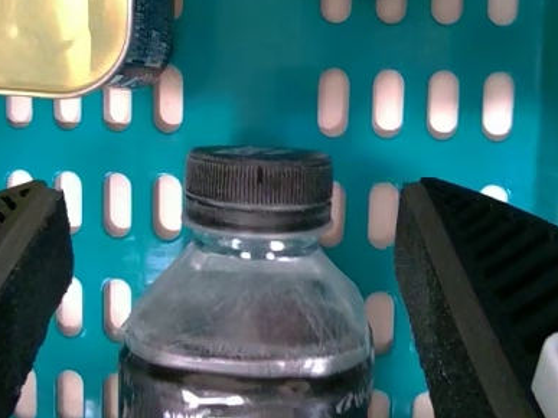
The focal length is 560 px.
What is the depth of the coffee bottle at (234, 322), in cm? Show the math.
True size ≈ 6.1 cm
Edges: (126, 322), (366, 322)
Apparent size = 366 - 126 = 240 px
Distance from the camera = focal length * true size / apparent size = 560 * 6.1 / 240 = 14.2 cm
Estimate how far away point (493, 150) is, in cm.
18.5
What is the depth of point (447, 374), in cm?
8.5
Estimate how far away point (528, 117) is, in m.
0.183
